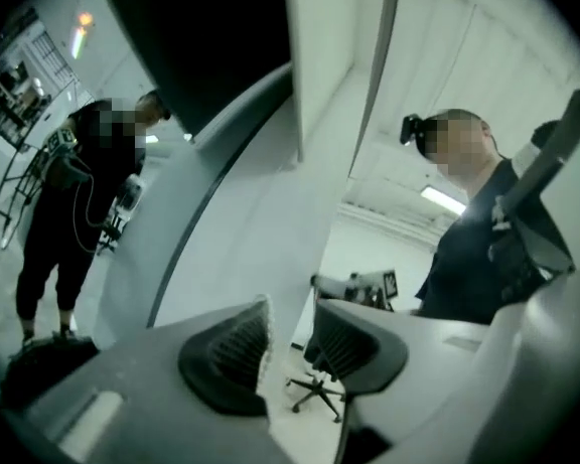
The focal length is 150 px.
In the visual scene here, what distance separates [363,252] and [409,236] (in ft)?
3.137

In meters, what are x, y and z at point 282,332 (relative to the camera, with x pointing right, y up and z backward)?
(-0.014, -0.211, -0.285)

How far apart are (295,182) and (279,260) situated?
204 mm

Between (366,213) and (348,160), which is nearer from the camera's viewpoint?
(348,160)

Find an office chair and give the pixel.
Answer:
(315, 391)

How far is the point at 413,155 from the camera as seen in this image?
4.011 feet

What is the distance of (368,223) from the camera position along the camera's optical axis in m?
2.576

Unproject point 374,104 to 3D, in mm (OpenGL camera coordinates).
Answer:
(704, 1046, -931)

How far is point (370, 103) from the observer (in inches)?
38.47

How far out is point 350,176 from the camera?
1.877 meters

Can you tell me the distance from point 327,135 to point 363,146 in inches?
50.09

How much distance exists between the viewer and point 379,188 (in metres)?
2.080

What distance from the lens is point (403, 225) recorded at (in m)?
2.188

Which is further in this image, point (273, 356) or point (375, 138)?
point (375, 138)

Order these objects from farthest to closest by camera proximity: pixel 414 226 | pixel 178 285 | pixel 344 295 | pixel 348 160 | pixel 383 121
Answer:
1. pixel 414 226
2. pixel 383 121
3. pixel 348 160
4. pixel 178 285
5. pixel 344 295

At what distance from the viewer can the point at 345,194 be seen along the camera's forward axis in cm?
234.0

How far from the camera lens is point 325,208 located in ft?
1.192

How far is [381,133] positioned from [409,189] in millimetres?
991
